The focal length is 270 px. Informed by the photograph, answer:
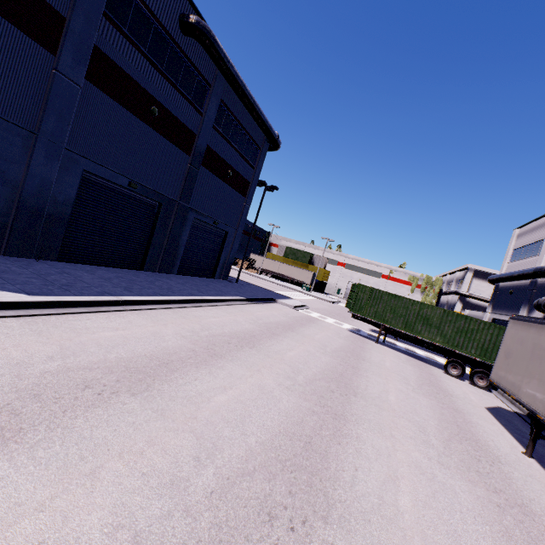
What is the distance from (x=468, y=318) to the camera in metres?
15.9

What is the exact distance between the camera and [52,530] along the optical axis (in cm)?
266

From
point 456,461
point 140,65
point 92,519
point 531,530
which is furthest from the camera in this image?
point 140,65

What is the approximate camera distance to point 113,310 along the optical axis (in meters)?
9.06

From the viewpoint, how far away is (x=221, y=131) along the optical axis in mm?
19828

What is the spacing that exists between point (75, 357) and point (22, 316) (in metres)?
2.39

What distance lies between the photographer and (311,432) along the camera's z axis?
18.7 ft

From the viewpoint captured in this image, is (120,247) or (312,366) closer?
(312,366)

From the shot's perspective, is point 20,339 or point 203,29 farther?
point 203,29

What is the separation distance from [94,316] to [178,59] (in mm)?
14946

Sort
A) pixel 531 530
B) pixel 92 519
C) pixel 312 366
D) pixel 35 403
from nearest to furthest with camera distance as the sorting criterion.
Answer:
pixel 92 519 < pixel 35 403 < pixel 531 530 < pixel 312 366

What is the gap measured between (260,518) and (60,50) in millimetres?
15623

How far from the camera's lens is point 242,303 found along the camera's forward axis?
57.8 feet

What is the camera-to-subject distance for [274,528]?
338cm

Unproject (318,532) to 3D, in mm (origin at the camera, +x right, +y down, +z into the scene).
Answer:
(585, 3340, 3498)

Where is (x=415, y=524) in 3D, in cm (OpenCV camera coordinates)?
(216, 381, 413)

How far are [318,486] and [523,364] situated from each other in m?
9.09

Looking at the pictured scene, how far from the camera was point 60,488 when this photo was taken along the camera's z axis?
3.06 metres

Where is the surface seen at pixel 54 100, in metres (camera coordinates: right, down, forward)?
(-8.48, -6.69, 10.62)

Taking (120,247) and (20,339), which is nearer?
(20,339)

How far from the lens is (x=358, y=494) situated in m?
4.37

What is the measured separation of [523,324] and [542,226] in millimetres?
23803

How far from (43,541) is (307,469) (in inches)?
138
